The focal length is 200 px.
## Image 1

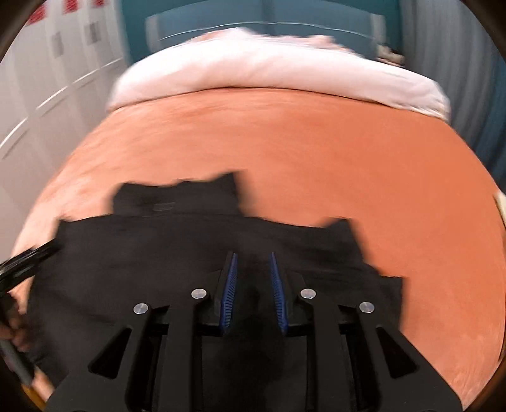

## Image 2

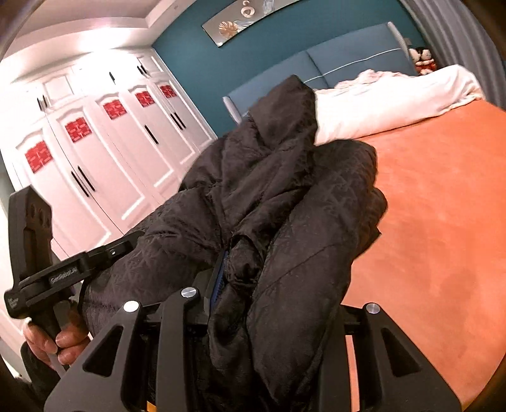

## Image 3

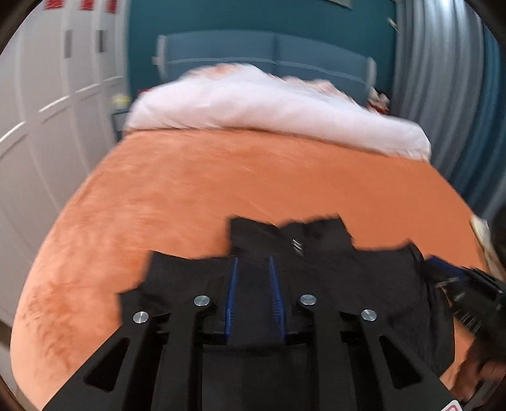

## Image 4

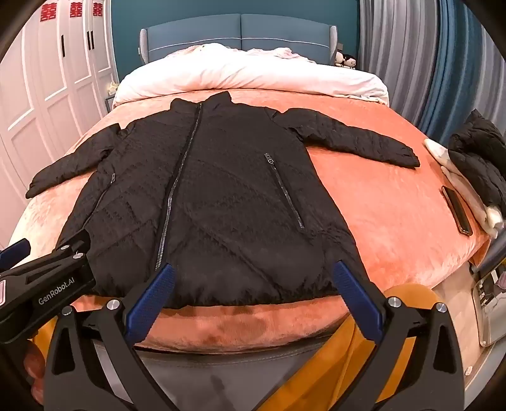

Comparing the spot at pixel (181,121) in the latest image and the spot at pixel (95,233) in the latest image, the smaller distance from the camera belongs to the spot at pixel (95,233) in the latest image.
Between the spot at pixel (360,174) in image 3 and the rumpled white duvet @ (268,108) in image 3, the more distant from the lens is the rumpled white duvet @ (268,108) in image 3.
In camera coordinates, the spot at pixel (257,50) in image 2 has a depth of 144 cm.
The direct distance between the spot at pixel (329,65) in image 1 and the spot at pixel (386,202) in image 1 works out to 53 cm.
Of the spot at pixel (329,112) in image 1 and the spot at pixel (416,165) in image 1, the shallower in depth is the spot at pixel (416,165) in image 1.
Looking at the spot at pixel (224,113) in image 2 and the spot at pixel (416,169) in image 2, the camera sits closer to the spot at pixel (416,169) in image 2.
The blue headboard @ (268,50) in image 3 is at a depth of 121 cm.
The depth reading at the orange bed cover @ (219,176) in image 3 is 56 cm.
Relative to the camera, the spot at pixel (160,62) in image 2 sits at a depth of 174 cm.
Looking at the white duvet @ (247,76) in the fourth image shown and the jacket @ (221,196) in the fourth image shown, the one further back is the white duvet.
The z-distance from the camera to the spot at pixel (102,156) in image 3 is 126 cm.
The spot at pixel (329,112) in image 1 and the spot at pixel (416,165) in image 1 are 28 cm apart.
